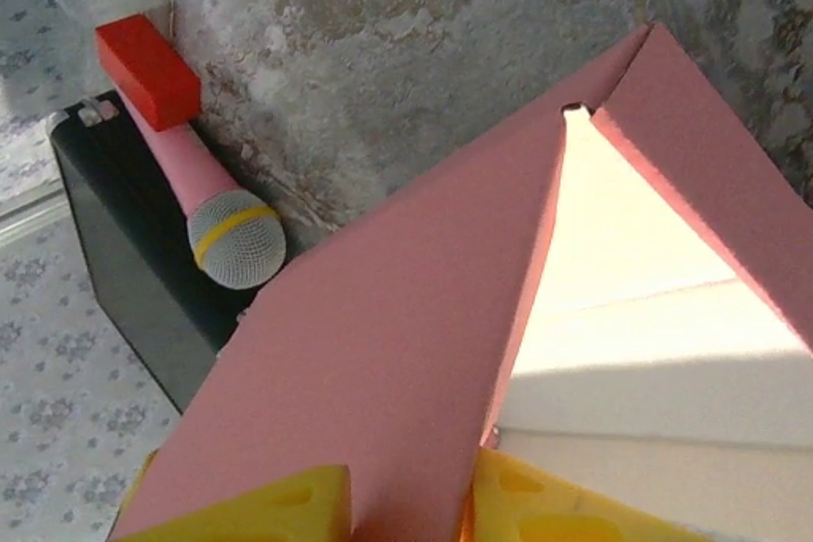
Would rotating the camera to the left push the black case located at (167, 309) further from the centre of view?
no
Taking the top-left corner as the origin, which would have the maximum y pixel coordinate, the red block located at (143, 65) or the pink toy microphone located at (235, 232)?
the pink toy microphone
Bucketing x into two bins where bin 0 is the right half, which does the part of the black case located at (167, 309) fall in, column 0 or column 1?
column 1
If this image were a map with north pointing up, which of the red block located at (143, 65) or the pink toy microphone located at (235, 232) would lie further north?
the red block
